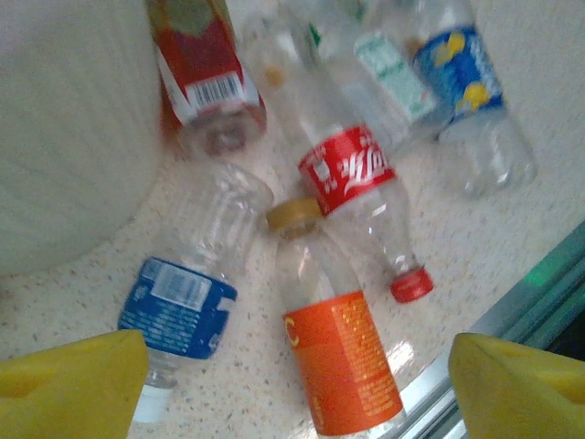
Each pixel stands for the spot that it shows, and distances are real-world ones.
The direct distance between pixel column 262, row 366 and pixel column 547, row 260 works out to twenty-seven centimetres.
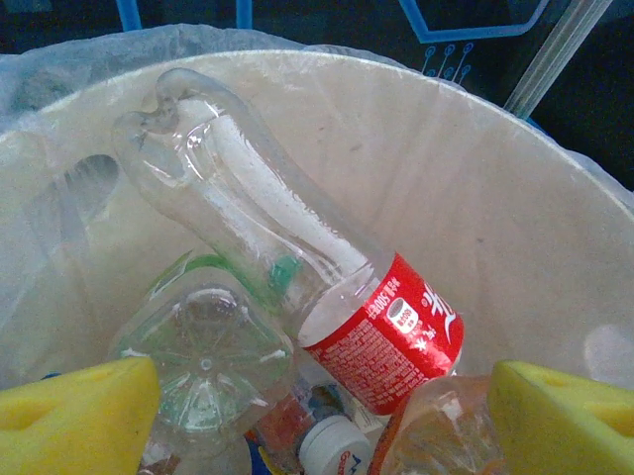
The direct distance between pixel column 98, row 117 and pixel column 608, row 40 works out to seventy-five centimetres.
